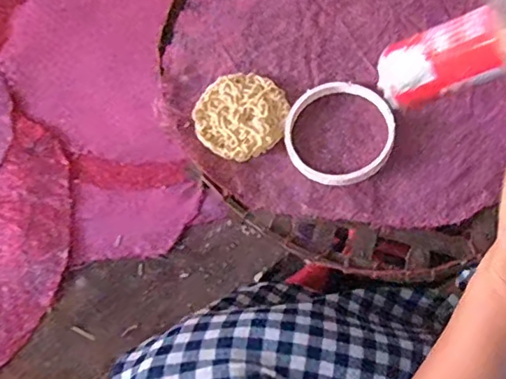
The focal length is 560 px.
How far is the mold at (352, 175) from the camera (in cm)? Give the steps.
Edges: (284, 134), (395, 134)
Real span ≈ 9.0 cm
Span in the image = 395 − 284 = 111 px
Distance from the camera = focal length × real span / span in the image = 560 × 9.0 / 111 = 45.4 cm
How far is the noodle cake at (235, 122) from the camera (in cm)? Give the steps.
Edges: (191, 112), (289, 112)
Real span ≈ 8.1 cm
Span in the image = 289 − 191 = 98 px
Distance from the camera = focal length × real span / span in the image = 560 × 8.1 / 98 = 46.3 cm
